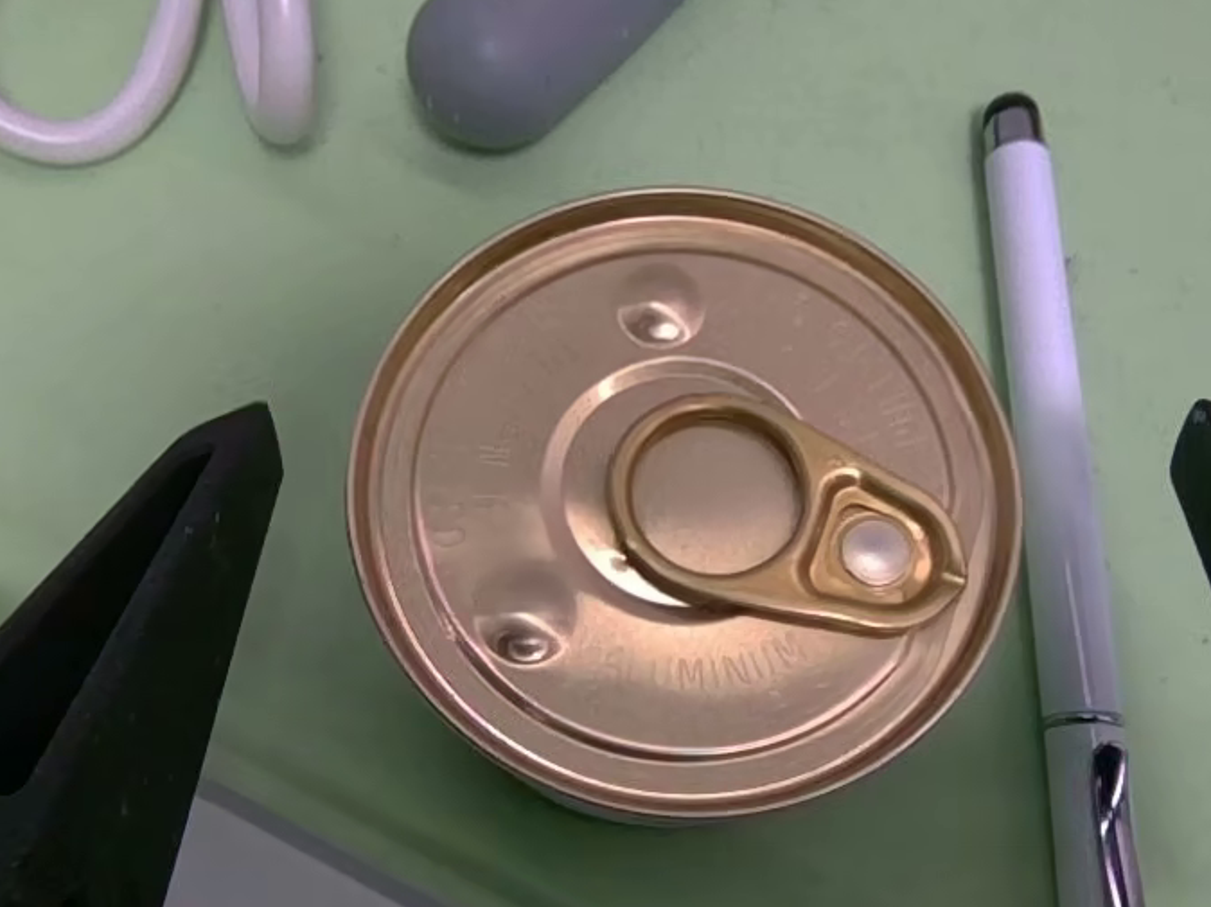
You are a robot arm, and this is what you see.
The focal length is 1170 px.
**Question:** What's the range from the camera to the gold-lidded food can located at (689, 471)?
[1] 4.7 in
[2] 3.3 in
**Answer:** 1

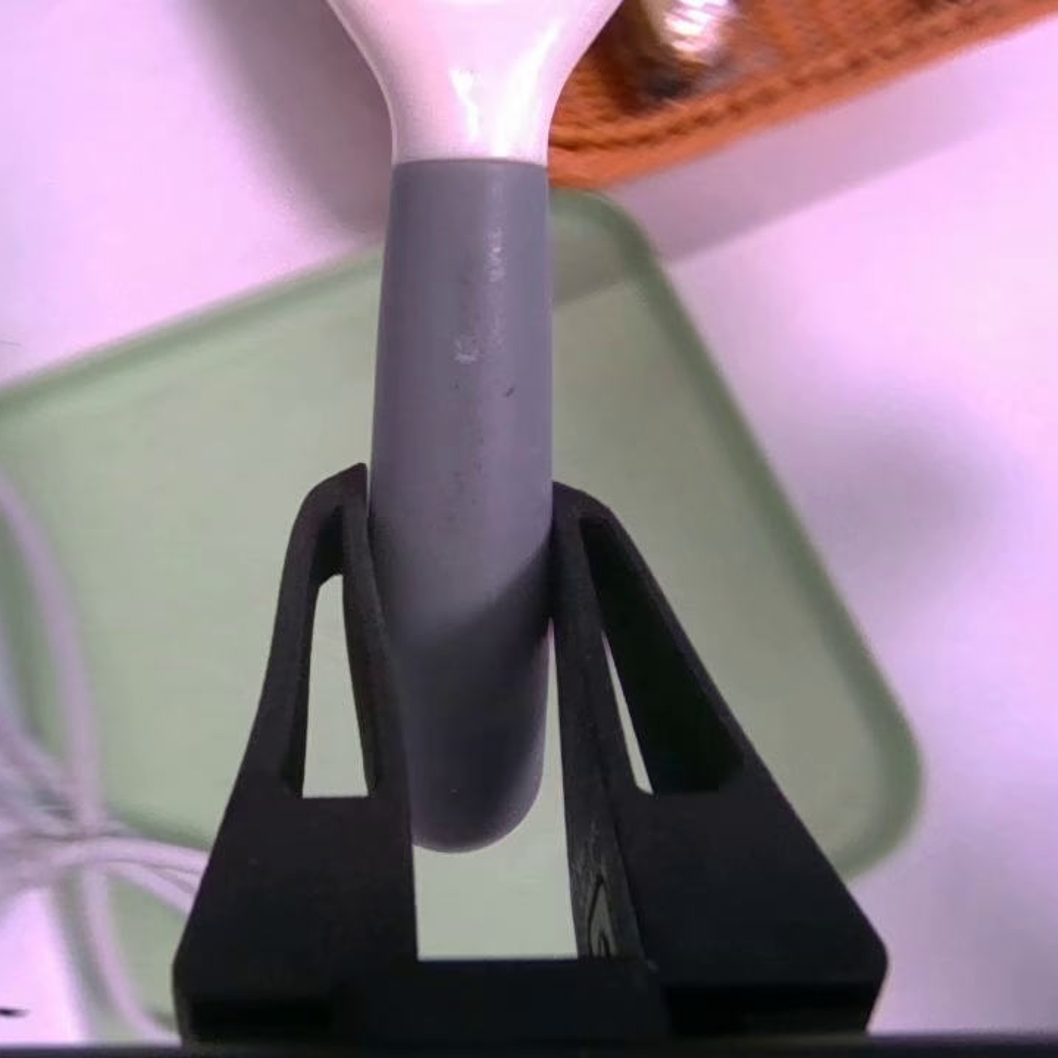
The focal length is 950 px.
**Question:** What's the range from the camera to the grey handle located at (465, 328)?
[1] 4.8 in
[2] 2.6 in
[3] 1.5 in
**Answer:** 1

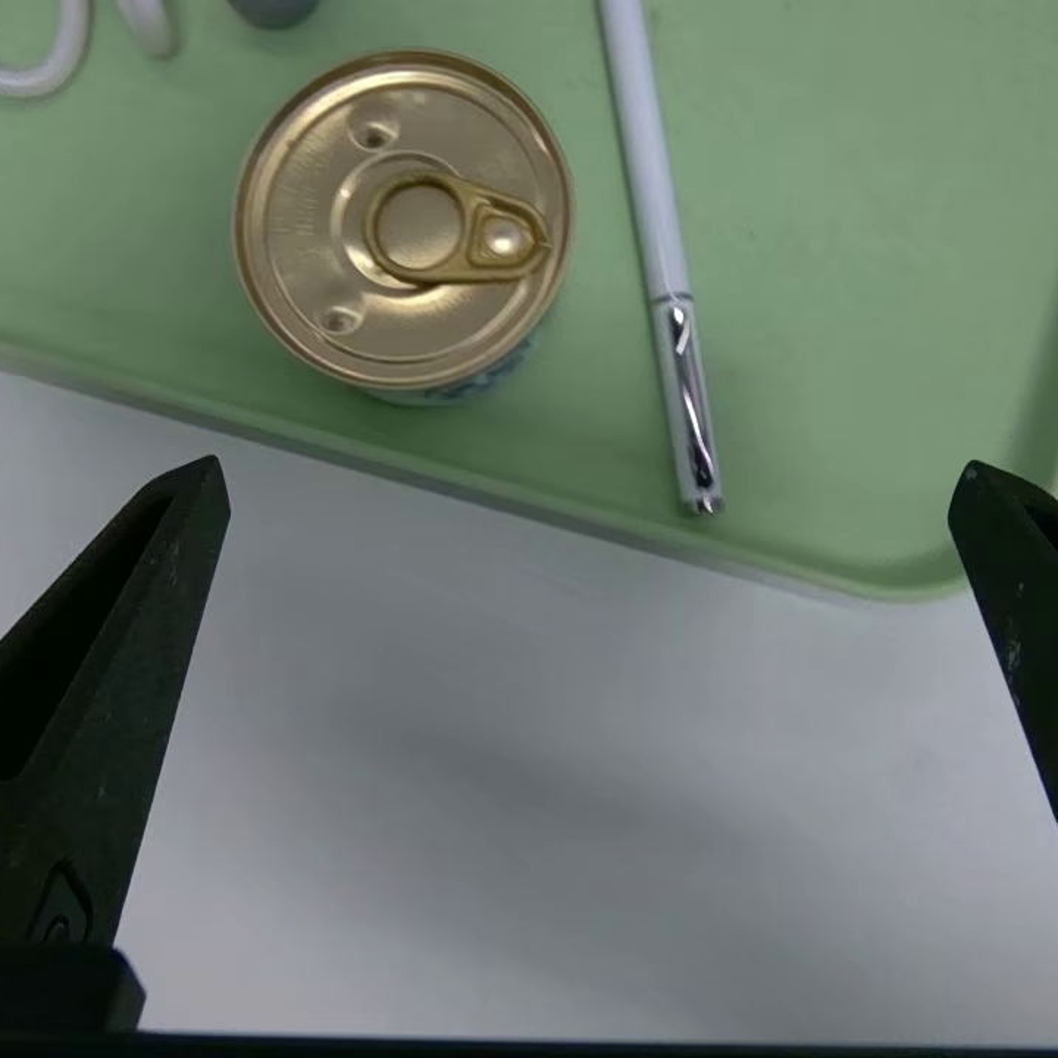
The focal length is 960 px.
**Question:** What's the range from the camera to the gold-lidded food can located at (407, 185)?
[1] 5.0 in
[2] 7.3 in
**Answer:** 2

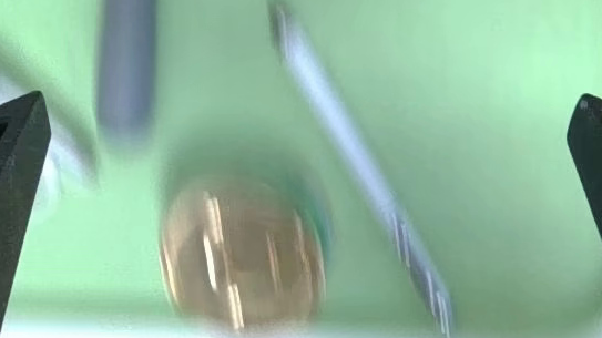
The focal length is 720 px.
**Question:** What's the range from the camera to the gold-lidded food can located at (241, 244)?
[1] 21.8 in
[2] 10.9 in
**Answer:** 2

